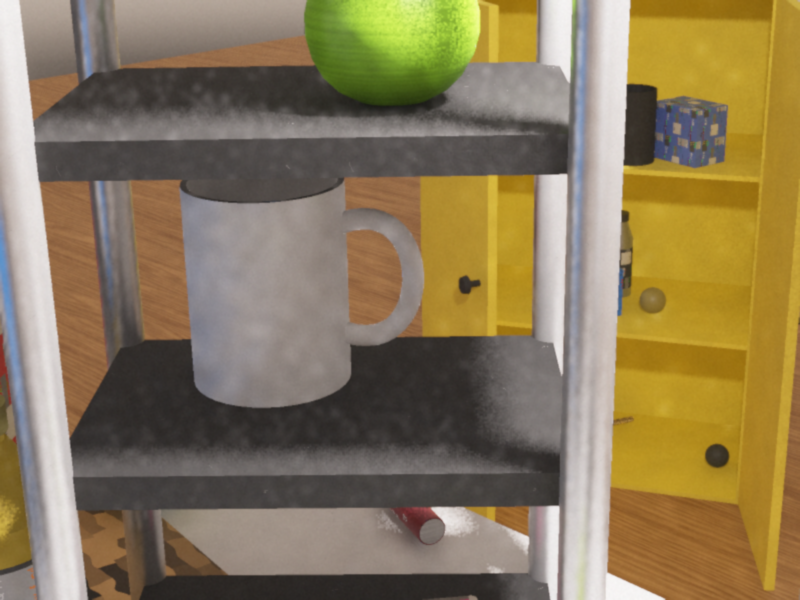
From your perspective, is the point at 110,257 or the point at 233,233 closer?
the point at 233,233

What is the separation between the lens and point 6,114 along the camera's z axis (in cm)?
49.0

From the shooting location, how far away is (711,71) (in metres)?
2.18

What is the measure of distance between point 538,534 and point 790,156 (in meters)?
1.15

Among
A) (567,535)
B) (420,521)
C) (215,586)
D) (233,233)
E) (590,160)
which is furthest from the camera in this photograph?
(420,521)

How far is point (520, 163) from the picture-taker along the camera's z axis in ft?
1.65

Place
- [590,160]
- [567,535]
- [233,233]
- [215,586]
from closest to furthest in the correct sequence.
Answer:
[590,160], [567,535], [233,233], [215,586]

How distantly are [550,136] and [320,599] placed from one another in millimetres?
327

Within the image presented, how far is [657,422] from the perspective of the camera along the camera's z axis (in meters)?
2.39

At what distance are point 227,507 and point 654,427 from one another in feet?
6.21

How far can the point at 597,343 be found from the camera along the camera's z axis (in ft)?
1.69

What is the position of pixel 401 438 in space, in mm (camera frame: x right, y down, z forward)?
(1, 60, 580)

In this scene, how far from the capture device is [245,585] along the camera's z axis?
28.82 inches

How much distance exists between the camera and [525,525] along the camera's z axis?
6.787ft

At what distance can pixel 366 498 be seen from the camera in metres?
0.55

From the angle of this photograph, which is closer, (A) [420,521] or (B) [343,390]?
(B) [343,390]

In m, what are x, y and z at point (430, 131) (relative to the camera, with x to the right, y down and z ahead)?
(0.012, -0.064, 0.507)

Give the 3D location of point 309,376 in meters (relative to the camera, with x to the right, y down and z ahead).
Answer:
(-0.042, 0.035, 0.613)

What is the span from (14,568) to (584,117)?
32.3 centimetres

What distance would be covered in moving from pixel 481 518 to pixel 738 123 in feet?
4.97

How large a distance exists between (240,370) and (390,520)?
253mm

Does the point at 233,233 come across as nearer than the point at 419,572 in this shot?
Yes

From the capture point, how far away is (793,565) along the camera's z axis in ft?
6.38
